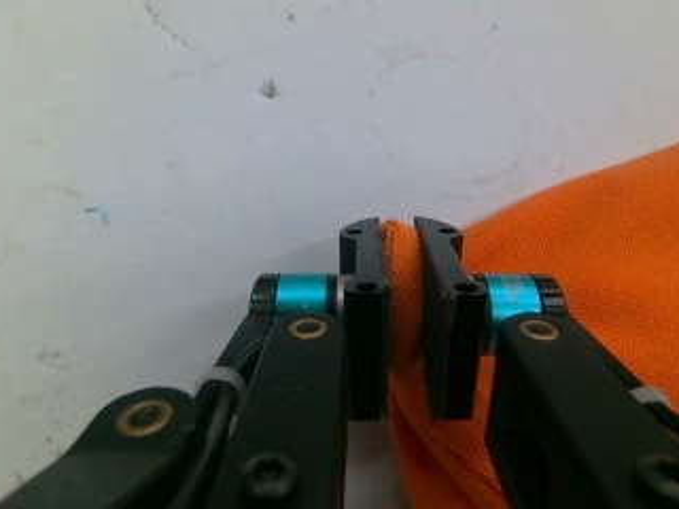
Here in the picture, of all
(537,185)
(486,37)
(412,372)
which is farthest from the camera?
(486,37)

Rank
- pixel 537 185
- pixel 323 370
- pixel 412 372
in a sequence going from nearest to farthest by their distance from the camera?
1. pixel 323 370
2. pixel 412 372
3. pixel 537 185

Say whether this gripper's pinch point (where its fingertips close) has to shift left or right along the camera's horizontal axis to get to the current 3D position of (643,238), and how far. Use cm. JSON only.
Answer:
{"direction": "right", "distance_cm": 6.2}

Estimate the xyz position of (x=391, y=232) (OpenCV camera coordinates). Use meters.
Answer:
(0.011, -0.005, 0.097)

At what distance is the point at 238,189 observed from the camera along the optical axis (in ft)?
0.398

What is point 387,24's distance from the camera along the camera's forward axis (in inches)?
6.03

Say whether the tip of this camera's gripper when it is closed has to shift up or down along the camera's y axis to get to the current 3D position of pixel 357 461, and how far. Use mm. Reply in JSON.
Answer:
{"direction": "down", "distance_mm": 39}

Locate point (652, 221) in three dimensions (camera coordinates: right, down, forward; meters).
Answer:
(0.080, -0.008, 0.114)

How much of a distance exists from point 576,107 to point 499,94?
0.026 metres

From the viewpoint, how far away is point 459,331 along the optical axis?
0.253 ft

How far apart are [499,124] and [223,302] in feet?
0.318

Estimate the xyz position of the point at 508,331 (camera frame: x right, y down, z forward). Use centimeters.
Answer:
(2.6, 1.2, 7.1)

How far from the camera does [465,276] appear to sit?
0.080m

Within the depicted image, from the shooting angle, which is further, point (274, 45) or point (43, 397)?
point (274, 45)

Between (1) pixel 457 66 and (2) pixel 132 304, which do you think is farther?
(1) pixel 457 66

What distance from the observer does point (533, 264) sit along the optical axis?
107 mm

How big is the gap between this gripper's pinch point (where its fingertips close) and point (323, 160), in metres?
0.037

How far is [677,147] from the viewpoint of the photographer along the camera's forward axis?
0.466 ft

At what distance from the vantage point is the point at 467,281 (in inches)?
3.10

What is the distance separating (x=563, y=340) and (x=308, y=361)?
0.038 meters

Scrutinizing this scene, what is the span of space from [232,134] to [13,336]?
2.78 inches

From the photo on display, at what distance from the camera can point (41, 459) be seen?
0.092 meters

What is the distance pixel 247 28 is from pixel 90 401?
0.379 feet

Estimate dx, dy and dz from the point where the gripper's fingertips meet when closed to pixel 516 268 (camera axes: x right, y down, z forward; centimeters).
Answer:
(2.7, 0.1, -0.5)

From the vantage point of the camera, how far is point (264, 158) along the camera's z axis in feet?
0.414

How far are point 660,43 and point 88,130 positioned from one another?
0.639 ft

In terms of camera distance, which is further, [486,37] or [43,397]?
[486,37]
